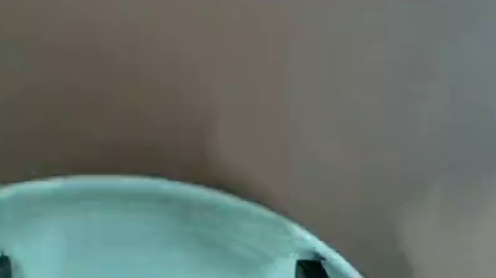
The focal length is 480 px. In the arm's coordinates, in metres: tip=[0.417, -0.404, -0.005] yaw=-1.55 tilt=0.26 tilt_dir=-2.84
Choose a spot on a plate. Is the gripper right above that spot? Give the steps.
Plate: at (143, 244)
Where the gripper would land: (157, 264)
Offset right in the image ≈ -0.004 m
Offset up in the image ≈ 0.013 m
Image right, in the arm's axes = (cos(yaw), sin(yaw)) = (cos(-1.55), sin(-1.55)) = (0.021, -1.000)
Image up, in the arm's axes = (-sin(yaw), cos(yaw)) = (1.000, 0.021)
Move = offset right * image right + offset up * image up = -0.004 * (0.021, -1.000) + 0.013 * (1.000, 0.021) = (0.013, 0.004) m
Goal = tip + move = (0.417, -0.404) + (0.013, 0.004) = (0.430, -0.400) m
Length of the move = sqrt(0.013^2 + 0.004^2) = 0.014 m
Lined up (within 0.02 m)? 0.014 < 0.02, so yes
